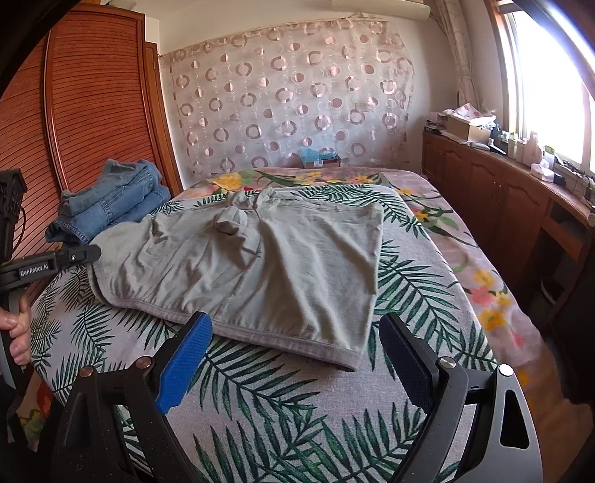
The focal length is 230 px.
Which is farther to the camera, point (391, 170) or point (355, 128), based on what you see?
point (355, 128)

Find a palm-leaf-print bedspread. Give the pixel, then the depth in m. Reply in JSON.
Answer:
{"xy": [297, 402], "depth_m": 0.124}

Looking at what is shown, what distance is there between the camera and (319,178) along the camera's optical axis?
1291 millimetres

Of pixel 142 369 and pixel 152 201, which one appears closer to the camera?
pixel 142 369

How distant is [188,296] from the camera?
204mm

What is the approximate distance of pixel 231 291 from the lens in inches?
8.27

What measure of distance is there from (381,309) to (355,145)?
6.558 feet

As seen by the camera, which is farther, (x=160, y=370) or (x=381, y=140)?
(x=381, y=140)

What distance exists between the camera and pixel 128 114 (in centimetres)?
84.5

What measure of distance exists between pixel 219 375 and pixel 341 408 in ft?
0.298

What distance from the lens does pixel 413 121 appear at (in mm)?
1709

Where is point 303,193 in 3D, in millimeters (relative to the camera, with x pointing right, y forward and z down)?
(10, 423, -89)

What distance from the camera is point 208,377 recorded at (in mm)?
141

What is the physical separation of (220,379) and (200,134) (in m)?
2.302

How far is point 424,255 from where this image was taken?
0.238m

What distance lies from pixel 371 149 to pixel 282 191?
1767 millimetres

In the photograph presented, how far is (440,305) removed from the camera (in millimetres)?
175

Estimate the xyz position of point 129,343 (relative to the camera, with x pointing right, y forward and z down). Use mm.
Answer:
(-164, 164, 97)
